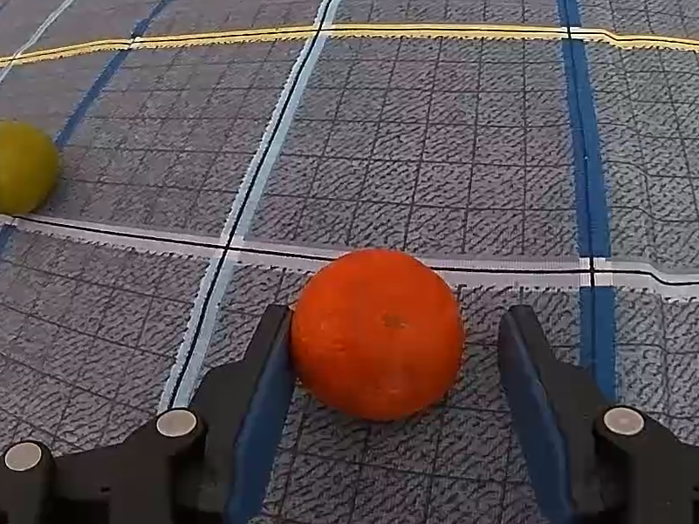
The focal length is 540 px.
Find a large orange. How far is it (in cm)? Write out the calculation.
Pixel: (377, 332)
Opposite edges: (290, 327), (464, 343)
Size in the image = √((464 - 290)² + (343 - 327)²) = 175 px
Physical size ≈ 3.6 cm
Depth = focal length × physical size / size in the image = 540 × 3.6 / 175 = 11.1 cm
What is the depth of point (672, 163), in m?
0.154
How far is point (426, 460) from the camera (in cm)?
10.9
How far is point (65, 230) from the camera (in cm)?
16.7
